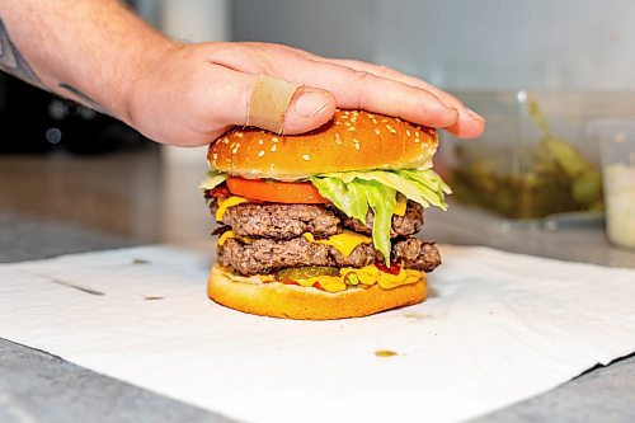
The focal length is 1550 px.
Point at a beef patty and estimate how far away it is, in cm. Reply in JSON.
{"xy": [320, 254], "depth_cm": 74.0}
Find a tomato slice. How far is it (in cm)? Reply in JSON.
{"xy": [276, 191], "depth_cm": 74.2}
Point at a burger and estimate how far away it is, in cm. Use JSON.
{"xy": [323, 217], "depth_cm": 74.2}
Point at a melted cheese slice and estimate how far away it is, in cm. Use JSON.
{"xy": [340, 241], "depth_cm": 74.0}
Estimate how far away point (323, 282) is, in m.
0.739
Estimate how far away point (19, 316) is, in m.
0.728
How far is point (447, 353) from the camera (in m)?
0.669
